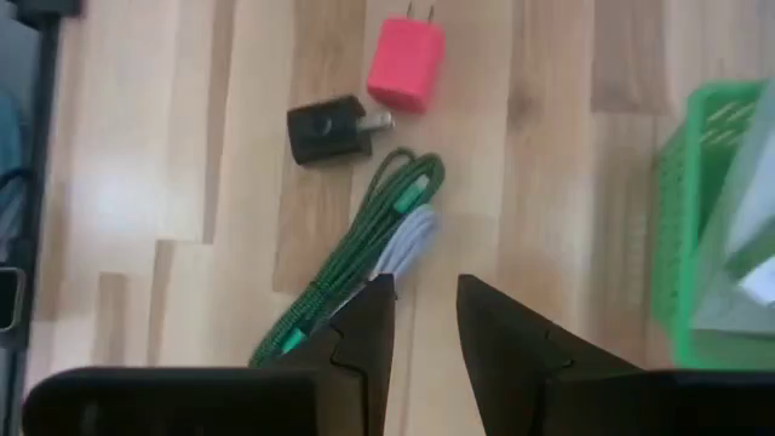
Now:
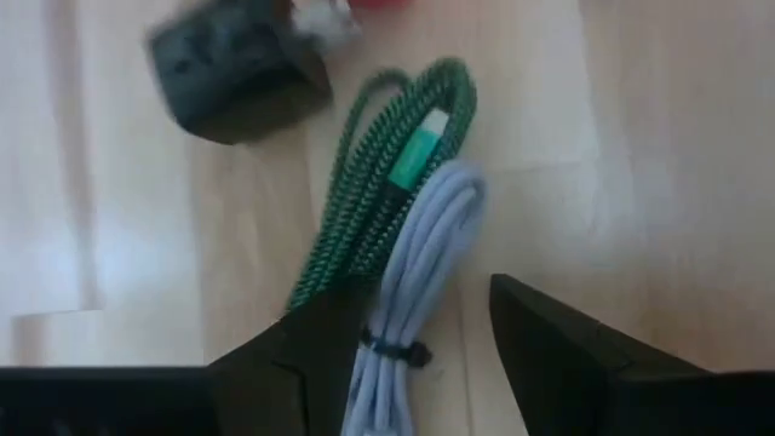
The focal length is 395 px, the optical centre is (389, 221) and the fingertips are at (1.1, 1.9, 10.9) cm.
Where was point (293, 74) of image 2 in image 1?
[356, 149]
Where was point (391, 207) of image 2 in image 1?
[392, 219]
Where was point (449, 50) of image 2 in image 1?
[437, 143]
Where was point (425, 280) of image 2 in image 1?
[400, 261]
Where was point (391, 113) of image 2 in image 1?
[400, 174]
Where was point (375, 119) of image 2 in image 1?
[392, 173]
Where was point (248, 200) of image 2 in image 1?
[314, 200]
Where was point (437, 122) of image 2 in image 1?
[423, 182]
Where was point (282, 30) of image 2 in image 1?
[357, 127]
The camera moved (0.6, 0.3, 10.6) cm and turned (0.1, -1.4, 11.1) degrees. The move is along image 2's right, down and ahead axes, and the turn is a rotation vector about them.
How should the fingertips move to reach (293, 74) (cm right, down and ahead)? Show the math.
In image 1: (356, 149)
Lens distortion: small
With the camera's turn undone = (356, 149) rotated by (-0.1, 1.4, -11.1) degrees = (353, 157)
Parallax in y = 157 − 74 = 83 px
Pixels from centre = 157 − 221 = -64 px
Depth = (focal length × move down − pixels from centre × move ahead) ÷ parallax = (395 × 0.3 − (-64) × 10.6) ÷ 83 = (118.5 − (-678.4)) ÷ 83 = 796.9 ÷ 83 = 9.6 cm
Right of the camera = (x − centre x) × depth ÷ focal length = (293 − 389) × 9.6 ÷ 395 = -2.3 cm
Down from the camera = (y − centre y) × depth ÷ focal length = (74 − 221) × 9.6 ÷ 395 = -3.6 cm
From the fingertips = (right, down, depth) − fingertips = (-2.3, -3.6, 9.6) − (1.1, 1.9, 10.9) = (-3.4, -5.5, -1.3) cm
Between the fingers? no
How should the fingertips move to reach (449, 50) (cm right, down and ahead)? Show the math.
In image 1: (437, 143)
Lens distortion: small
With the camera's turn undone = (437, 143) rotated by (-0.1, 1.4, -11.1) degrees = (431, 135)
Parallax in y = 135 − 50 = 85 px
Pixels from centre = 135 − 221 = -86 px
Depth = (focal length × move down − pixels from centre × move ahead) ÷ parallax = (395 × 0.3 − (-86) × 10.6) ÷ 85 = (118.5 − (-911.6)) ÷ 85 = 1030.1 ÷ 85 = 12.1 cm
Right of the camera = (x − centre x) × depth ÷ focal length = (449 − 389) × 12.1 ÷ 395 = 1.8 cm
Down from the camera = (y − centre y) × depth ÷ focal length = (50 − 221) × 12.1 ÷ 395 = -5.2 cm
From the fingertips = (right, down, depth) − fingertips = (1.8, -5.2, 12.1) − (1.1, 1.9, 10.9) = (0.7, -7.1, 1.2) cm
Between the fingers? no
